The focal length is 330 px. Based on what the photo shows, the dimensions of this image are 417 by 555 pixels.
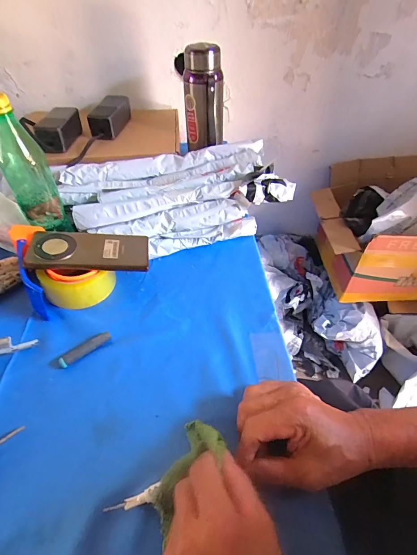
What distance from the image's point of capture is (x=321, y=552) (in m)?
0.275

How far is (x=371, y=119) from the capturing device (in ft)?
2.871

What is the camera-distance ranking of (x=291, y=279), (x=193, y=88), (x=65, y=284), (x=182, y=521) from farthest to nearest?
(x=291, y=279) > (x=193, y=88) > (x=65, y=284) > (x=182, y=521)

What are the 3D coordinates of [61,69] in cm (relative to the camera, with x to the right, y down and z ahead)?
(-33.9, -48.0, 75.0)

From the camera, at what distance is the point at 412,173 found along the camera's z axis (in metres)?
0.961

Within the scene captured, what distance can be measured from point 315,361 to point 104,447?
33.49 inches

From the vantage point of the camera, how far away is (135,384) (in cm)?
38.5

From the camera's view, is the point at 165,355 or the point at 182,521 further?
the point at 165,355

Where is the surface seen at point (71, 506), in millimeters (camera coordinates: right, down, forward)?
(-127, 212, 301)

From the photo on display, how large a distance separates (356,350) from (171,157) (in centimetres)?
78.7

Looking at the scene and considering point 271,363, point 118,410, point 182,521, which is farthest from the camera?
point 271,363

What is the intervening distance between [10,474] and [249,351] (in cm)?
28.5

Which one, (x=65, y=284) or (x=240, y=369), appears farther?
(x=65, y=284)

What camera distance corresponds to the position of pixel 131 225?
52.4 cm

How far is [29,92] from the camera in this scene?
2.550 ft

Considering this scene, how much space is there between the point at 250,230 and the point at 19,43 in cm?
66.6

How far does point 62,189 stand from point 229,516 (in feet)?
1.698

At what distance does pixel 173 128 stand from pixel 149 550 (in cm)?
73.8

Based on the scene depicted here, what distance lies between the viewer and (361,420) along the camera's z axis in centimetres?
31.9

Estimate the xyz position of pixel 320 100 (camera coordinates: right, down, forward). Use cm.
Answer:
(27.9, -44.4, 81.4)

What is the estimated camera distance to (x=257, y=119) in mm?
848

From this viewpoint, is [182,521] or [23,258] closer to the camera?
[182,521]

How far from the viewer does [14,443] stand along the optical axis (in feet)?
1.114
